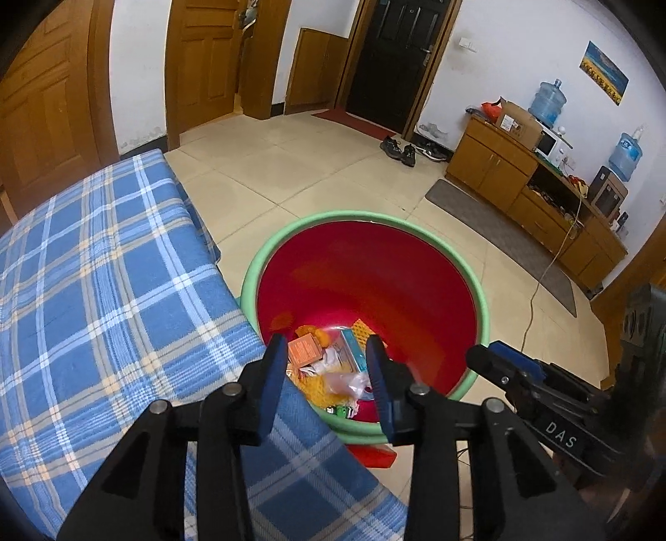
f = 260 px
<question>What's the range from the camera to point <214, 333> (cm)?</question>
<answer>15.5 cm</answer>
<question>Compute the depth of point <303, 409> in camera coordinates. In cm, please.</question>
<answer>14.0 cm</answer>
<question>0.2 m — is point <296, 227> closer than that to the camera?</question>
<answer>no</answer>
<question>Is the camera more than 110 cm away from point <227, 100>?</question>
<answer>yes</answer>
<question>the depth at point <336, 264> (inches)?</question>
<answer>14.1 in</answer>
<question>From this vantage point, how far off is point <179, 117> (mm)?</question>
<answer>1400 mm</answer>
